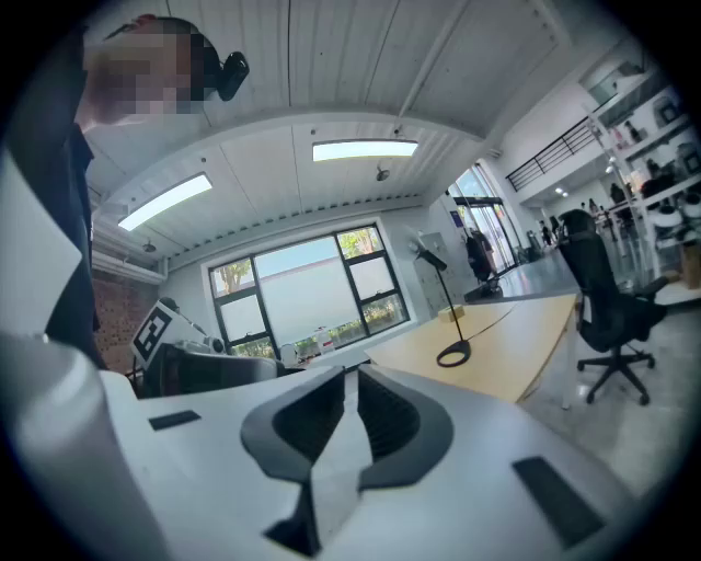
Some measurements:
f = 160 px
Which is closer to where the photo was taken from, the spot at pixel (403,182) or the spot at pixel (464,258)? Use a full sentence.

When the spot at pixel (403,182) and the spot at pixel (464,258) are compared by distance to the camera, the closer is the spot at pixel (403,182).

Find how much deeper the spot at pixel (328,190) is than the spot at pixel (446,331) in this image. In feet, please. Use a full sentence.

The additional distance from the camera to the spot at pixel (328,190), beyond the spot at pixel (446,331), is 4.6 ft.

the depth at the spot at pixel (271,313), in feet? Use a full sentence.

The estimated depth of the spot at pixel (271,313) from the camera is 9.0 ft.

